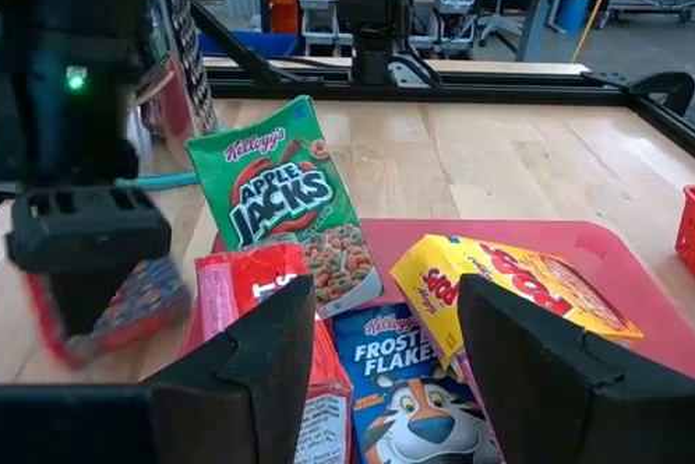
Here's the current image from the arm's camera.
Align with the green cereal box at (275,192): left or right?
=> left
Left or right: which way must the jaws travel to line up with the yellow cereal box at (536,274)?
=> right
quick check: the red packet at (242,276) left or right of the tool tip
=> left
